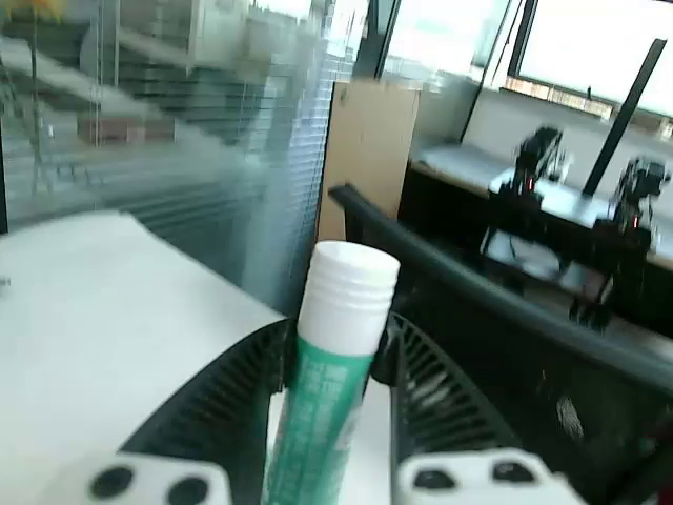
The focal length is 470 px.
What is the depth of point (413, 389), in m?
0.103
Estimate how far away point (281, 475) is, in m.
0.132
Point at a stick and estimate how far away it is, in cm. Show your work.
Location: (337, 359)
Endpoints: (293, 370), (365, 386)
Size in the image = sqrt((365 - 293)^2 + (386 - 370)^2) = 74 px
Physical size ≈ 2.0 cm
Depth = focal length * physical size / size in the image = 470 * 2.0 / 74 = 12.7 cm
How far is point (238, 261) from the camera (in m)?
1.129
